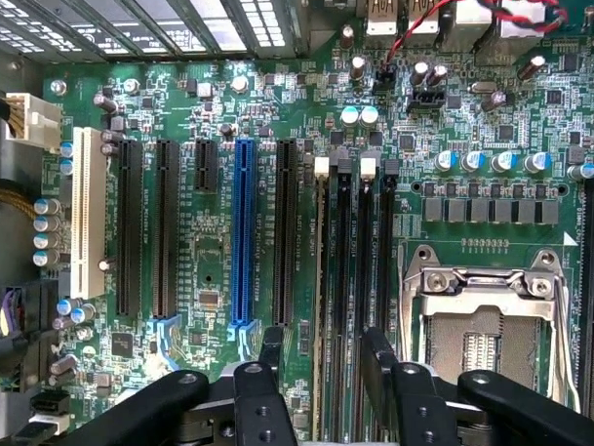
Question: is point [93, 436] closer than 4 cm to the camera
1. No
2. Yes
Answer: 1.

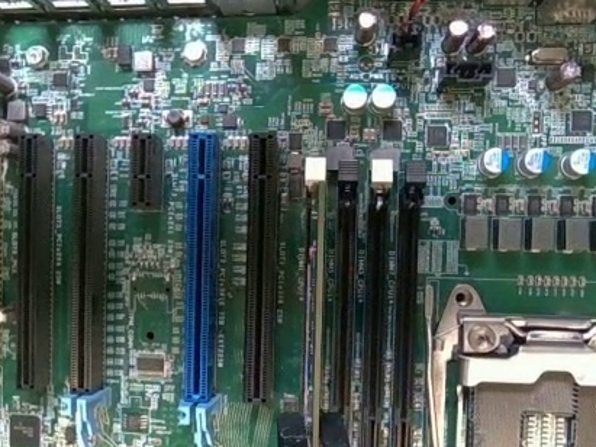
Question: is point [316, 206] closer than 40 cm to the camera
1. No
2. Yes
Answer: 2.

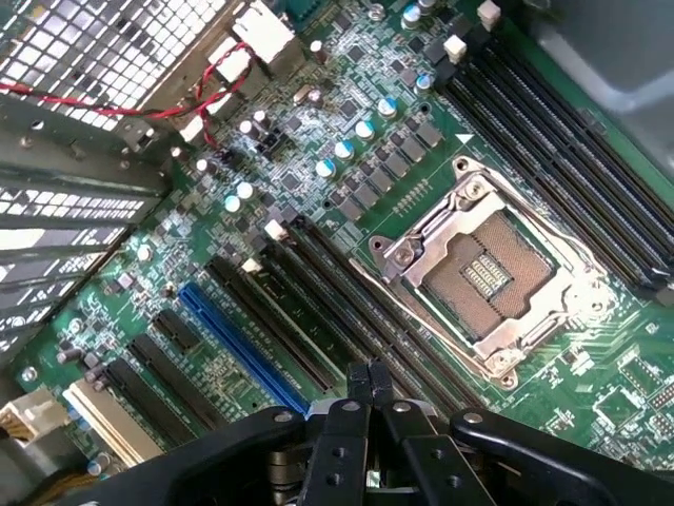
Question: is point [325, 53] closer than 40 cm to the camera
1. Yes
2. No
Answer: 1.

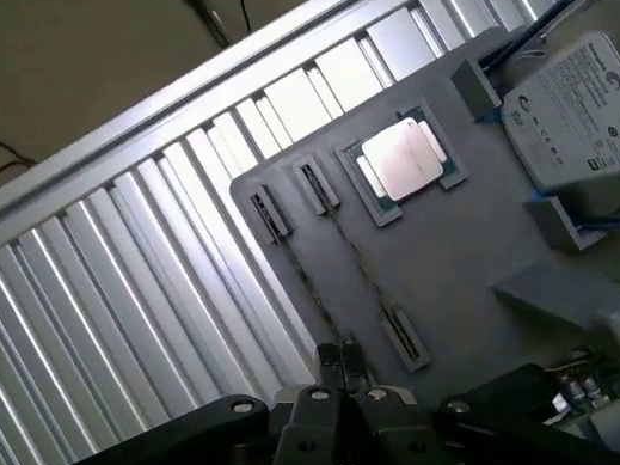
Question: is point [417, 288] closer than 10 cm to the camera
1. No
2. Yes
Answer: 1.

